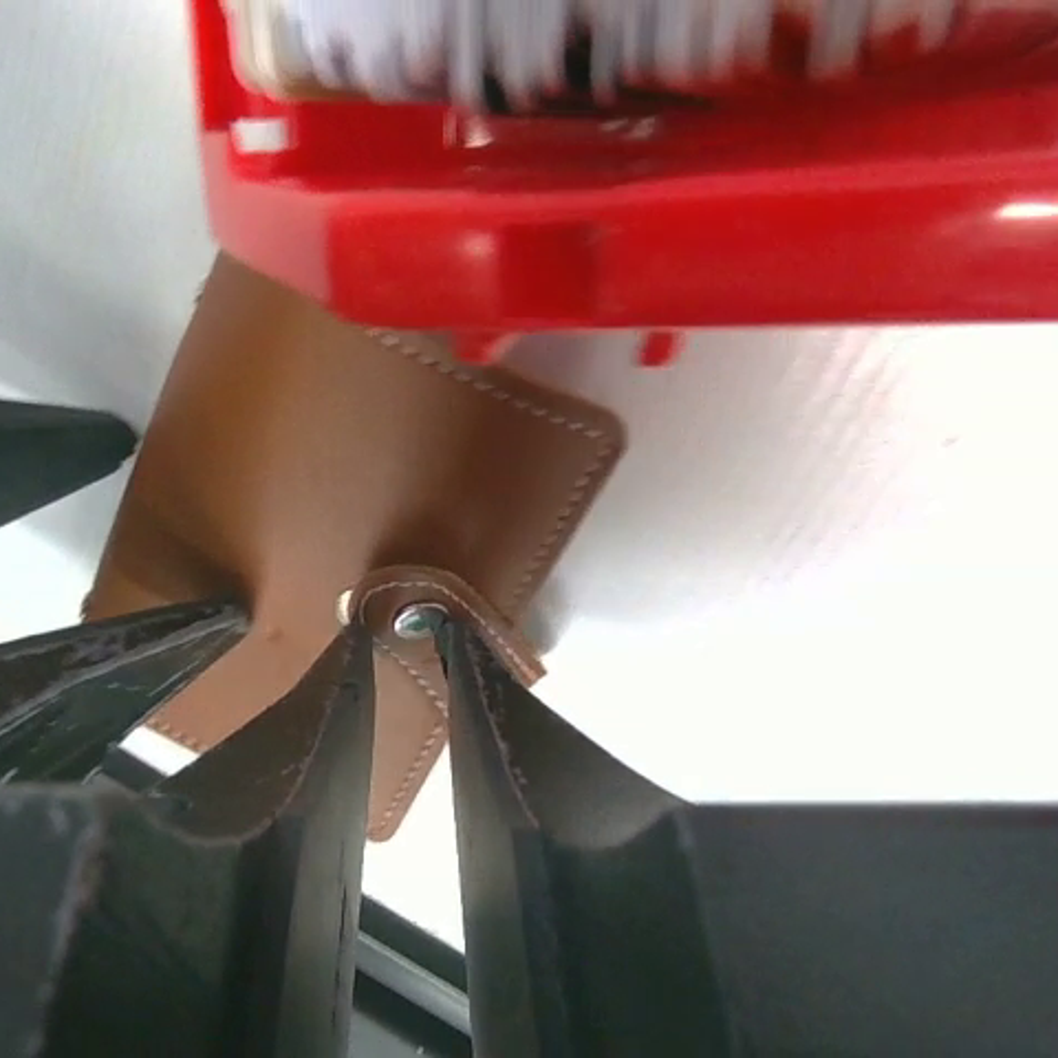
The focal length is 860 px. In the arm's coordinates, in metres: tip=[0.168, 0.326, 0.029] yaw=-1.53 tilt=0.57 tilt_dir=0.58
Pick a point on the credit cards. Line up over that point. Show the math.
Credit cards: at (594, 40)
Spot straight below the gripper: (415, 635)
Error right in the picture ≈ 0.031 m
Error up in the picture ≈ 0.086 m
Picture right, in the arm's axes = (cos(yaw), sin(yaw)) = (cos(-1.53), sin(-1.53)) = (0.041, -0.999)
Picture up, in the arm's axes = (-sin(yaw), cos(yaw)) = (0.999, 0.041)
Move = error right × picture right + error up × picture up = 0.031 × (0.041, -0.999) + 0.086 × (0.999, 0.041) = (0.087, -0.027) m
Goal = tip + move = (0.168, 0.326) + (0.087, -0.027) = (0.255, 0.299) m
Length of the move = √(0.087² + (-0.027)²) = 0.091 m
Already lined up (within 0.02 m)? 0.091 ≥ 0.02, so no
